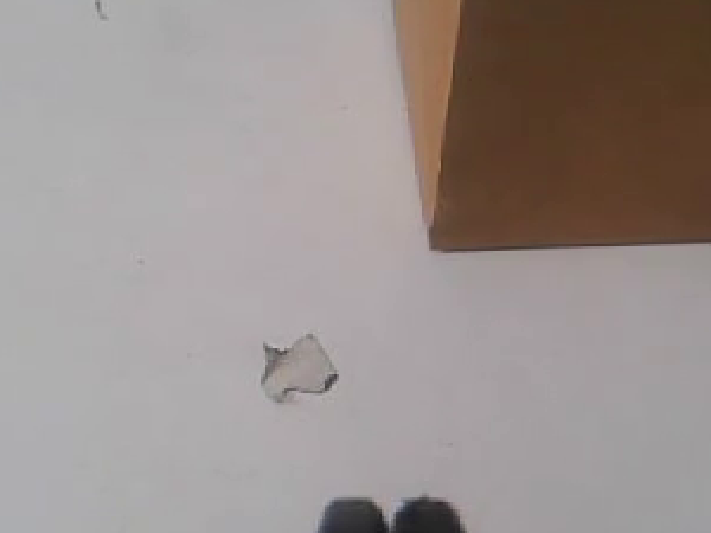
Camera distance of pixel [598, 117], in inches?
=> Roughly 13.1 in
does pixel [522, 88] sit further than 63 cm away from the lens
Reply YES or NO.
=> NO
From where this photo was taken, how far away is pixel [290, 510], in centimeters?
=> Roughly 30.1 cm
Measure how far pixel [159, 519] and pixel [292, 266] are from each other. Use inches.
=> Roughly 4.1 in
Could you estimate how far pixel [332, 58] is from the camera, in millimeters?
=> Roughly 472 mm
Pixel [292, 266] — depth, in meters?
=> Roughly 0.373 m
